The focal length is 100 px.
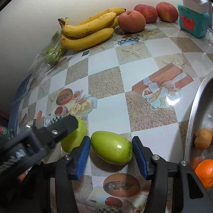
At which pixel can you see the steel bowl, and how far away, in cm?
[192, 117], 7.5 cm

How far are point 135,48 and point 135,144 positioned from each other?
0.18 meters

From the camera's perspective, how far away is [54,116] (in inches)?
7.97

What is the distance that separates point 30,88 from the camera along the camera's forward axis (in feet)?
1.11

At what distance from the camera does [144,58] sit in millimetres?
162

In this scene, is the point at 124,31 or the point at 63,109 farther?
the point at 124,31

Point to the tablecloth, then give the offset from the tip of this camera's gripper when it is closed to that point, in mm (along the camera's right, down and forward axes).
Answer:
(110,104), offset (1, -47, 30)

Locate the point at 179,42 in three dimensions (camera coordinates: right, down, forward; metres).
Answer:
(0.157, -0.145, 0.144)

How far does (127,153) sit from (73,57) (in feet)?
0.92

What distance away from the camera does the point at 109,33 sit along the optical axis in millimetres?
212

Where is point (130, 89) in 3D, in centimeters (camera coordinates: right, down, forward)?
(3.7, -2.7, 15.2)

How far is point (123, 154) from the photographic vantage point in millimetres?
94

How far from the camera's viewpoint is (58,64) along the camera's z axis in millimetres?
290

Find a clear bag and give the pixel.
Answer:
[52,54]

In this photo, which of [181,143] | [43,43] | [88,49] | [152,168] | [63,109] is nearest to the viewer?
[152,168]

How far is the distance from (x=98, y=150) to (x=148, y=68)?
14.7cm

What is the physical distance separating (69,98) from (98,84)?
0.07m

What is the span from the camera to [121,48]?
7.66 inches

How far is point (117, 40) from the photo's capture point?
0.21m

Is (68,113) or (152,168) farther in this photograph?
(68,113)
